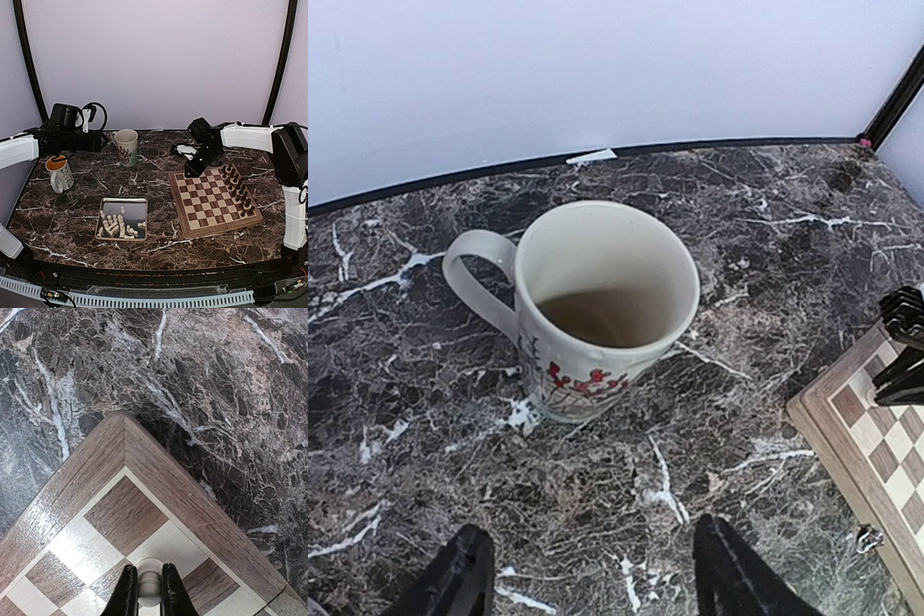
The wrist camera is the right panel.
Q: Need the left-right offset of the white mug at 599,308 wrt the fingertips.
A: Right: 0.6 cm
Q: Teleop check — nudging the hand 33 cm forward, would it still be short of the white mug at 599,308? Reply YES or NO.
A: NO
